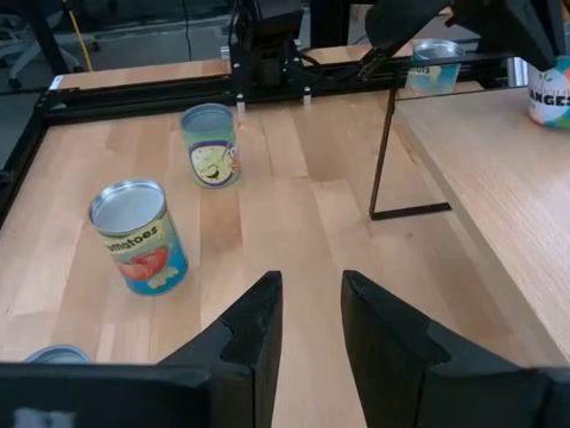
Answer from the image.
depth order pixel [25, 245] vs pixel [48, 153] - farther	pixel [48, 153]
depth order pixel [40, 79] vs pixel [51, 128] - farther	pixel [40, 79]
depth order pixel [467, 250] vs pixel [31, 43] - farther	pixel [31, 43]
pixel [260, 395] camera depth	6.5 centimeters
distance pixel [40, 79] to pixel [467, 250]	291.8 centimeters
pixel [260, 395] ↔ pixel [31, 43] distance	325.9 centimeters
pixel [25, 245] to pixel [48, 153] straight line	18.1 centimeters
